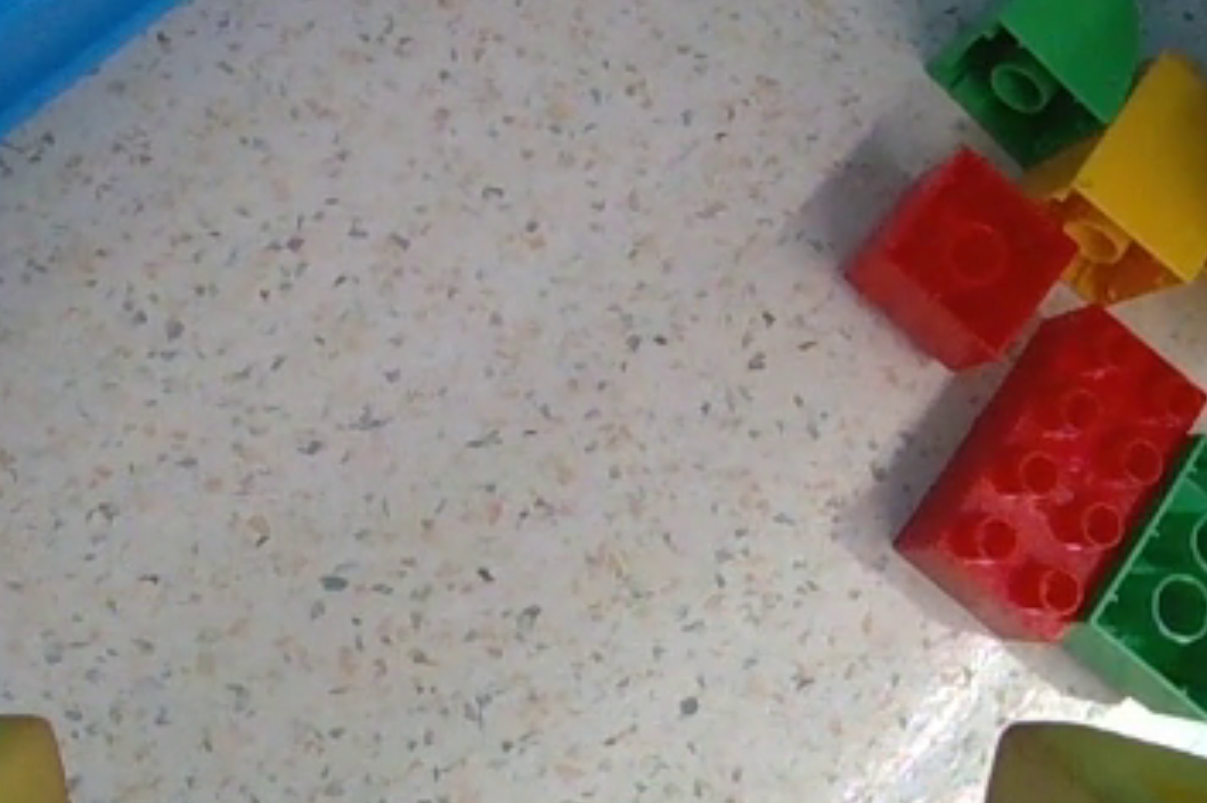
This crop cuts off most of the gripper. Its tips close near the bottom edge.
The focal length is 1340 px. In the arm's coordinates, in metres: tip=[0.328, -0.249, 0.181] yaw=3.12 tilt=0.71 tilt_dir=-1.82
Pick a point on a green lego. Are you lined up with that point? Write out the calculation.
Green lego: pixel (1078, 39)
Spot straight below the gripper: (357, 673)
Offset right in the picture ≈ 0.140 m
Offset up in the picture ≈ 0.125 m
Picture right, in the arm's axes = (cos(yaw), sin(yaw)) = (cos(3.12), sin(3.12)) = (-1.000, 0.022)
Picture up, in the arm's axes = (-sin(yaw), cos(yaw)) = (-0.022, -1.000)
Move = offset right × picture right + offset up × picture up = 0.140 × (-1.000, 0.022) + 0.125 × (-0.022, -1.000) = (-0.143, -0.122) m
Target = tip + move = (0.328, -0.249) + (-0.143, -0.122) = (0.185, -0.371) m
Distance to move = √((-0.143)² + (-0.122)²) = 0.188 m
Lined up (within 0.02 m)? 0.188 ≥ 0.02, so no
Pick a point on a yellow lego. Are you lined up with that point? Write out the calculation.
Yellow lego: pixel (1171, 162)
Spot straight below the gripper: (357, 673)
Offset right in the picture ≈ 0.159 m
Offset up in the picture ≈ 0.100 m
Picture right, in the arm's axes = (cos(yaw), sin(yaw)) = (cos(3.12), sin(3.12)) = (-1.000, 0.022)
Picture up, in the arm's axes = (-sin(yaw), cos(yaw)) = (-0.022, -1.000)
Move = offset right × picture right + offset up × picture up = 0.159 × (-1.000, 0.022) + 0.100 × (-0.022, -1.000) = (-0.161, -0.097) m
Target = tip + move = (0.328, -0.249) + (-0.161, -0.097) = (0.167, -0.346) m
Distance to move = √((-0.161)² + (-0.097)²) = 0.188 m
Lined up (within 0.02 m)? 0.188 ≥ 0.02, so no
